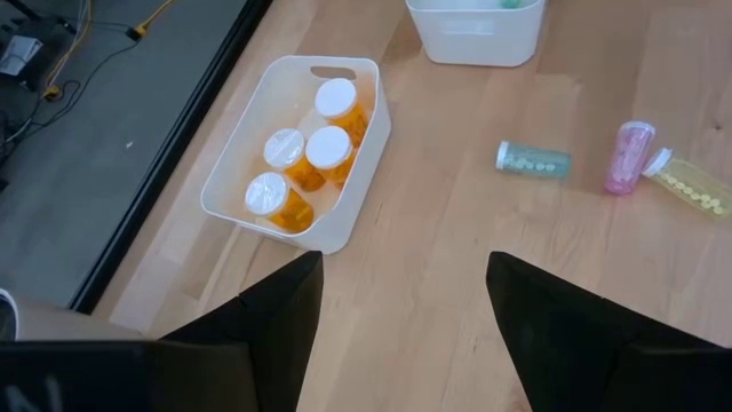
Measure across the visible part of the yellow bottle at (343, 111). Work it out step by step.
Physical span ~ 3.7 cm
Opposite edges: (332, 124), (357, 97)
Apparent span = sqrt((357 - 332)**2 + (124 - 97)**2) = 37 px
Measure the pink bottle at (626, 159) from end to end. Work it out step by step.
Physical span ~ 6.5 cm
Opposite edges: (614, 192), (641, 121)
Apparent span = sqrt((641 - 614)**2 + (192 - 121)**2) = 76 px
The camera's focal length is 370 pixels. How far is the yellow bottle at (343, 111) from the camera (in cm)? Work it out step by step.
Depth = focal length * physical span / apparent span = 370 * 3.7 / 37 = 37.0 cm
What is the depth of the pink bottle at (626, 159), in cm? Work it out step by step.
Depth = focal length * physical span / apparent span = 370 * 6.5 / 76 = 31.6 cm
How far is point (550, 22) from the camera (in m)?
0.429
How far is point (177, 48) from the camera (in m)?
2.247
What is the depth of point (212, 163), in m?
0.506
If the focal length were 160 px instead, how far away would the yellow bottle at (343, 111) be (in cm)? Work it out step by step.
Depth = focal length * physical span / apparent span = 160 * 3.7 / 37 = 16.0 cm
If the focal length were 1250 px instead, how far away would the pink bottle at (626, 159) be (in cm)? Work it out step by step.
Depth = focal length * physical span / apparent span = 1250 * 6.5 / 76 = 106.9 cm
